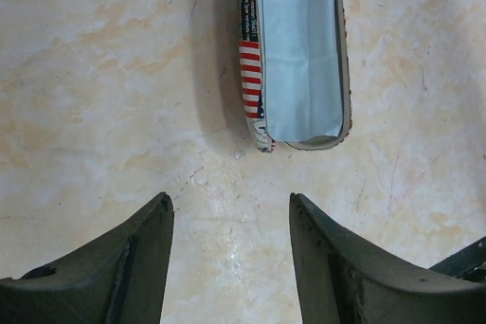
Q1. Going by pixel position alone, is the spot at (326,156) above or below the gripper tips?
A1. above

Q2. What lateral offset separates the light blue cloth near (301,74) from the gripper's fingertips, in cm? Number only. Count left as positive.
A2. -5.7

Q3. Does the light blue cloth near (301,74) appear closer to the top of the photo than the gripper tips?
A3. yes

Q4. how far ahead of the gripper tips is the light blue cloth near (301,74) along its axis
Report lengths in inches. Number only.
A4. 6.6

